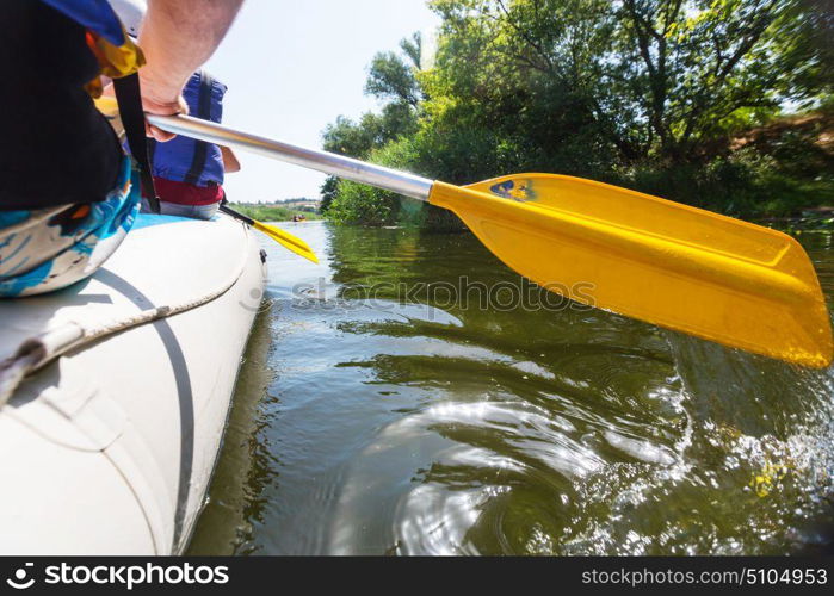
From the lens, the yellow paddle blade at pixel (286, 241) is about 240 cm away.
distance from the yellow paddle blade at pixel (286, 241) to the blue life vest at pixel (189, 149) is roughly 68 cm
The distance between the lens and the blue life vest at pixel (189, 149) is 183 cm.
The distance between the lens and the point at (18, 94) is 68 cm.
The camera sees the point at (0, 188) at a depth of 69 cm.
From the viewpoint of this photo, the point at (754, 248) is 129 cm away.
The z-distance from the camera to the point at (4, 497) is 55 cm.
